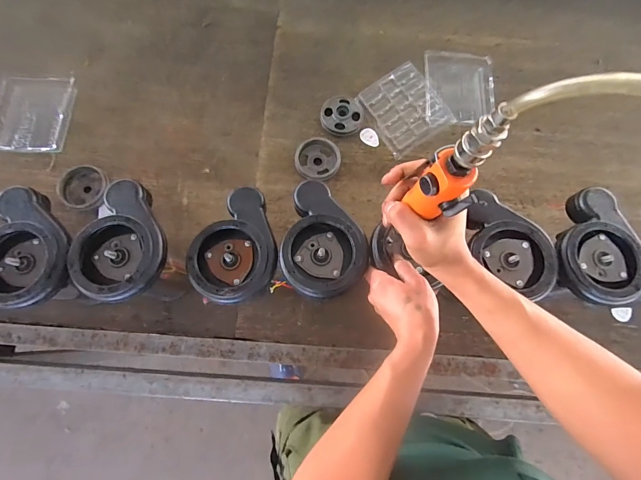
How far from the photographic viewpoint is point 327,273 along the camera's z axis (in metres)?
0.458

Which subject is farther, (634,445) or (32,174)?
(32,174)

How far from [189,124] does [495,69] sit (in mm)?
698

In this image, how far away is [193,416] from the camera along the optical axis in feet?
4.145

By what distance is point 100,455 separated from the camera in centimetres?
117.3

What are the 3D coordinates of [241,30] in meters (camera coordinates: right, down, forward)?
(-0.189, -0.502, 0.789)

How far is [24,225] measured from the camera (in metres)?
0.457

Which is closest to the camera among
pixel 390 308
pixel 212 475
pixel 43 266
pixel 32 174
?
pixel 390 308

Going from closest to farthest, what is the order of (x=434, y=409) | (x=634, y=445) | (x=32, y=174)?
1. (x=634, y=445)
2. (x=434, y=409)
3. (x=32, y=174)

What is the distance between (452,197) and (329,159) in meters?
0.425

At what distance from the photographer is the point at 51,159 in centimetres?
69.8

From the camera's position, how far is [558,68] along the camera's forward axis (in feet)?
2.635

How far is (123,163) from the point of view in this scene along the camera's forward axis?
68.0cm

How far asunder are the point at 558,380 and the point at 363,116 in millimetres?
576

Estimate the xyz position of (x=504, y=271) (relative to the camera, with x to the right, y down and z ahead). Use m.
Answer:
(0.253, 0.044, 0.453)

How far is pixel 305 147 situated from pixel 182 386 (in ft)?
1.644

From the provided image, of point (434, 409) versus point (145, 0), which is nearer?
point (434, 409)

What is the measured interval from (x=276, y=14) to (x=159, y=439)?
1.454m

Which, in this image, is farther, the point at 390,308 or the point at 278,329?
the point at 278,329

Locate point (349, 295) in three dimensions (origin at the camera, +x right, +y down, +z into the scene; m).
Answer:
(0.054, 0.103, 0.608)

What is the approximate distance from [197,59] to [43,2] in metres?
0.458

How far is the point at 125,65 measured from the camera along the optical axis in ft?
2.514

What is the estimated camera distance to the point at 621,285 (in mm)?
441
